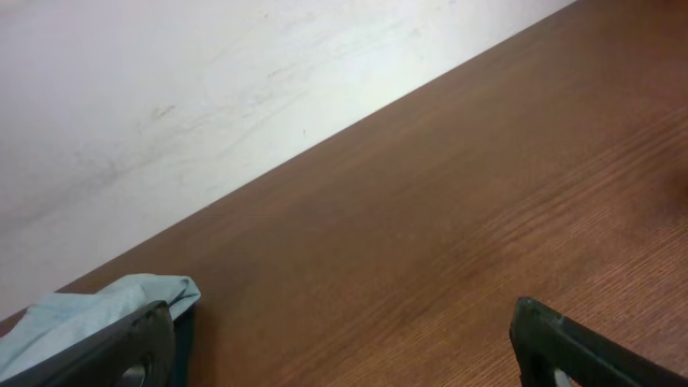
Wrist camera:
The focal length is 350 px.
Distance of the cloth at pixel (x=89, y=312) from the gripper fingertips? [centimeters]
26.6 centimeters
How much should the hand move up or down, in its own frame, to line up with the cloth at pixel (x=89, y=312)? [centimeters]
12.6 centimeters down
